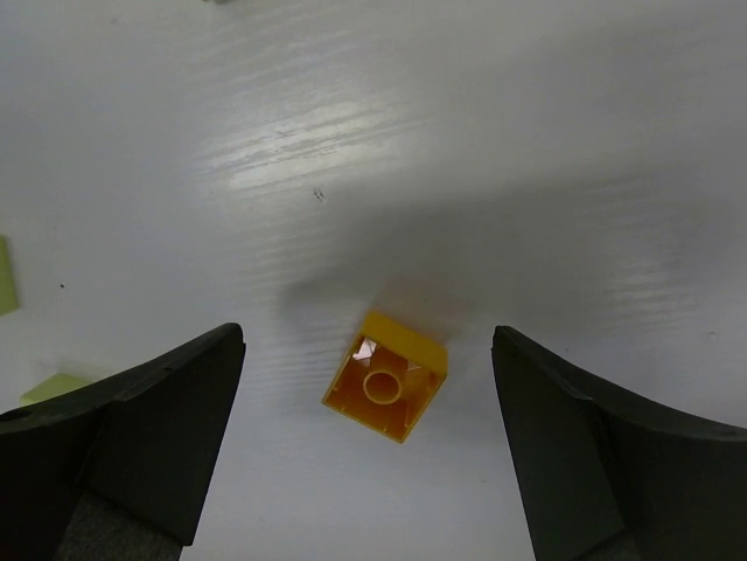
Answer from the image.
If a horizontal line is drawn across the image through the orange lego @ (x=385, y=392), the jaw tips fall above it.
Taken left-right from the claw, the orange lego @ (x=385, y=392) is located 0.007 meters to the right.
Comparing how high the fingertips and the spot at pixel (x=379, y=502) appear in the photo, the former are higher.
